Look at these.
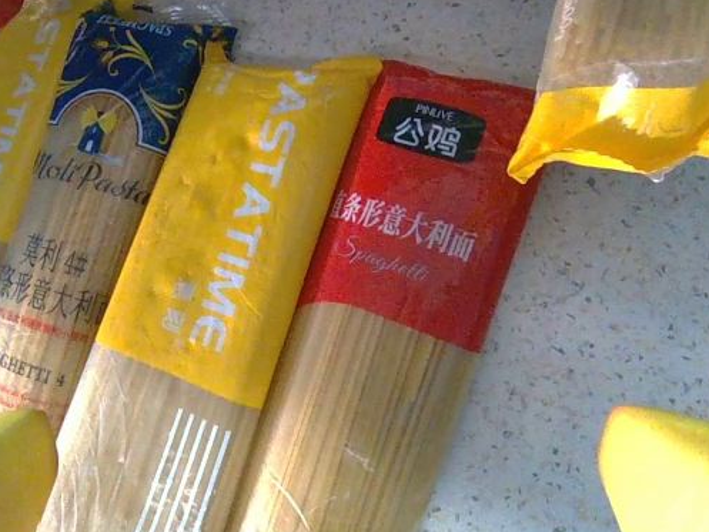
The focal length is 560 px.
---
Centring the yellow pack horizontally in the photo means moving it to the right.
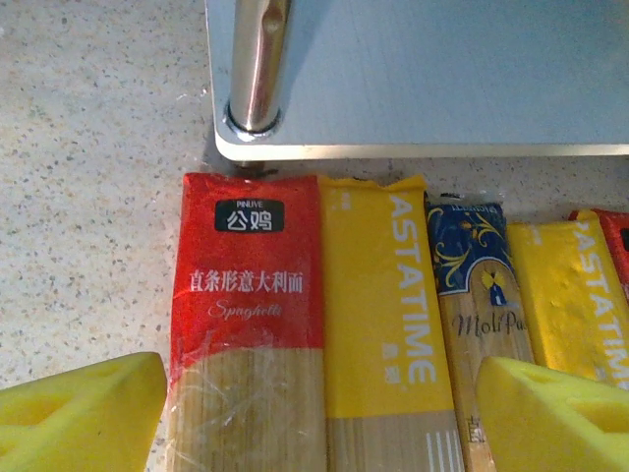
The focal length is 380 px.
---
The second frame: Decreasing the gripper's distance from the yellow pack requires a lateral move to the right.
